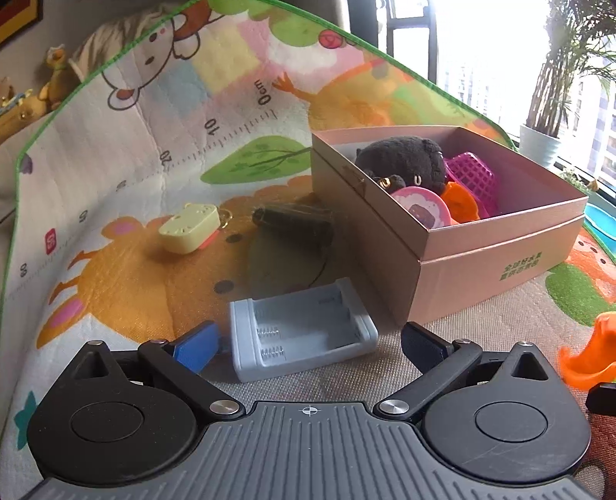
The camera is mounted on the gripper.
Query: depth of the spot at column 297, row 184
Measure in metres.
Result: The spot at column 297, row 184 sits about 0.328 m away.
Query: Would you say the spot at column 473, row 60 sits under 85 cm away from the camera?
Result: no
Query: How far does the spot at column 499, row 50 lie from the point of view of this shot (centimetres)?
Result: Around 154.2 cm.
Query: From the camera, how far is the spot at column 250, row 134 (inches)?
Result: 17.3 in or so.
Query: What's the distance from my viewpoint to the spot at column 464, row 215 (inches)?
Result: About 9.1 in.
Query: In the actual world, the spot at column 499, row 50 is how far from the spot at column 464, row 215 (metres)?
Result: That's roughly 2.570 m.
